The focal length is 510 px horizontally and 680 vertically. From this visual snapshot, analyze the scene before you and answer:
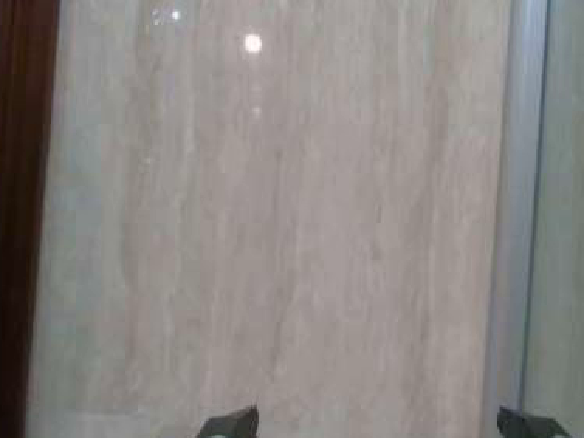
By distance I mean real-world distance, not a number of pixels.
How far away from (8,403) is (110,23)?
12.23 inches

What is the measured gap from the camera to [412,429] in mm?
558

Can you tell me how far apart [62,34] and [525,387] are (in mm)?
579

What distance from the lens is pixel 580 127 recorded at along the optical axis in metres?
0.573

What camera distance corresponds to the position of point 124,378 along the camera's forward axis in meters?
0.548

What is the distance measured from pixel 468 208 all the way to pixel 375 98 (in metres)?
0.148

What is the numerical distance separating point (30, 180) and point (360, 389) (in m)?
0.381

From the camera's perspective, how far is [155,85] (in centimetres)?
56.8

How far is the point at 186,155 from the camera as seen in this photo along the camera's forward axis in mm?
566

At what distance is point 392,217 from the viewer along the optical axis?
1.880 ft

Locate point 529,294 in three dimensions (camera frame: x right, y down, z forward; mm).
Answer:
(270, 64, 536)

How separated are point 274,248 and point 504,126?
297 millimetres

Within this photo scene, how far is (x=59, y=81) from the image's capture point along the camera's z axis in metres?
0.563

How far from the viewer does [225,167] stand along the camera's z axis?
56.7 centimetres

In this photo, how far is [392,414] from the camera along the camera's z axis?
55.8cm

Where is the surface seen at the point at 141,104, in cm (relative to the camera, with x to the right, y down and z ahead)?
(-15.9, -9.2, 56.6)

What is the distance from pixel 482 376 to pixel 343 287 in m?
0.188

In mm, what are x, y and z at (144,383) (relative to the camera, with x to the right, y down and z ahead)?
(-155, 132, 549)
